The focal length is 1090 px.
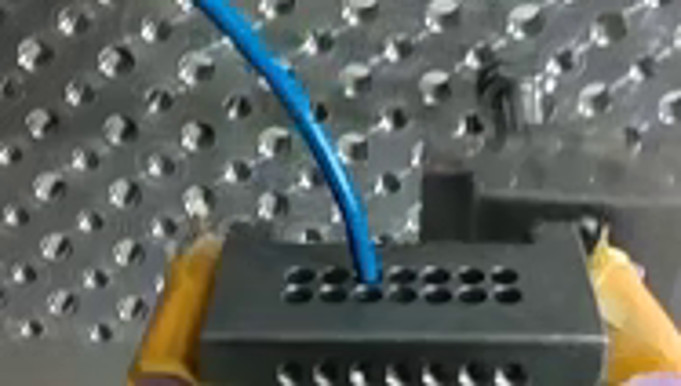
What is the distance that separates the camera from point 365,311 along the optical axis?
0.12 meters

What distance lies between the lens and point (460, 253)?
132mm

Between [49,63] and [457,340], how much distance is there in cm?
18.9

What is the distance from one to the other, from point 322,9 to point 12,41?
7.9cm

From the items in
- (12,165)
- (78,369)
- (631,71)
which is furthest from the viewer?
(78,369)

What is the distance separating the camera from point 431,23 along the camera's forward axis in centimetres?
26.5

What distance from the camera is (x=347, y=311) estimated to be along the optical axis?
12.4 cm

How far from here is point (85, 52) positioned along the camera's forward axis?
277mm

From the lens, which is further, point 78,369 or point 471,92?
point 78,369

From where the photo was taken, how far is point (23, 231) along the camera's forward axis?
312 mm

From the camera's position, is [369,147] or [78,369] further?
[78,369]

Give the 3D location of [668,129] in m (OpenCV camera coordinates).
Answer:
(0.083, -0.016, 0.275)

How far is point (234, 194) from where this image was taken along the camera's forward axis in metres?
0.30

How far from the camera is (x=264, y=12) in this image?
267mm

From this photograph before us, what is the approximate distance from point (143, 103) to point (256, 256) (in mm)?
159

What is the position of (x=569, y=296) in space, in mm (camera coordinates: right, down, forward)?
(26, 12, 124)

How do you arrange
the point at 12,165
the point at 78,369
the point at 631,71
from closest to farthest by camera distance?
the point at 631,71, the point at 12,165, the point at 78,369

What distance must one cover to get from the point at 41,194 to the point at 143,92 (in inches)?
1.80

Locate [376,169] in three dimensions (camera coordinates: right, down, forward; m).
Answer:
(0.010, -0.006, 0.290)

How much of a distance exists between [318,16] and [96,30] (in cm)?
5.6

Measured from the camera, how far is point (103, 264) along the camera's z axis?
0.32m

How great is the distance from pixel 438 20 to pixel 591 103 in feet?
0.15
